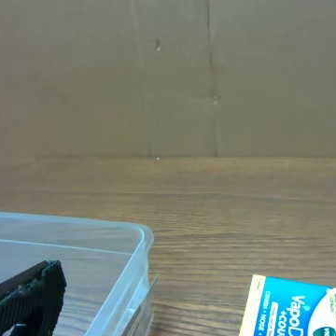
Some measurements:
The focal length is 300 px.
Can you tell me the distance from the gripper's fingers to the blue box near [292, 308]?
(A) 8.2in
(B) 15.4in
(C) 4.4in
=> A
